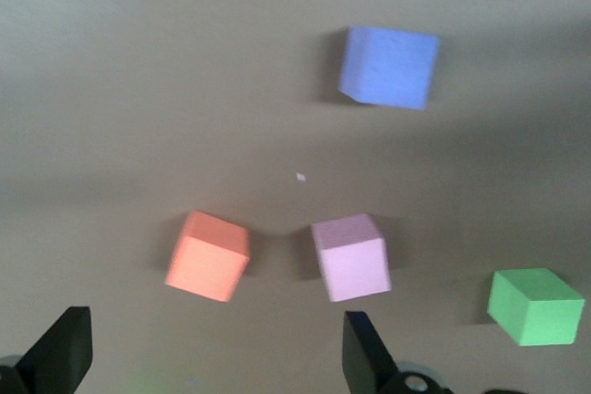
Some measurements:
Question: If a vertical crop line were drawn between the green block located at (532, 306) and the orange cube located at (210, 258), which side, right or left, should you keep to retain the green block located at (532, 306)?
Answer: Right

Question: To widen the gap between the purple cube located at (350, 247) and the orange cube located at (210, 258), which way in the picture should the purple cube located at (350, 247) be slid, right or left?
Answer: Right

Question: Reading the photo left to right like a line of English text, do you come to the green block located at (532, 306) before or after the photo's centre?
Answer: After

